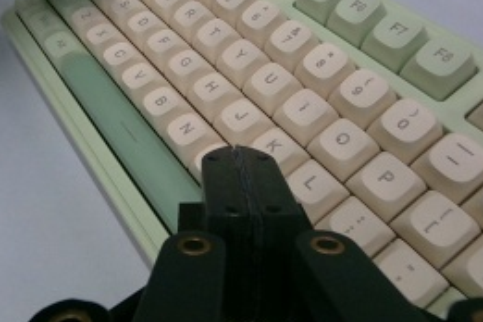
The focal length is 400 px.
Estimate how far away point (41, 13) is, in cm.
21.7
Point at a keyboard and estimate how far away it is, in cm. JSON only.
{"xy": [222, 45], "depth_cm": 17.3}
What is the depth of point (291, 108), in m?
0.15
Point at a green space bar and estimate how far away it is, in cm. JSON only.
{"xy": [160, 176], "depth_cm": 14.9}
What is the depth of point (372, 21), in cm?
15.5
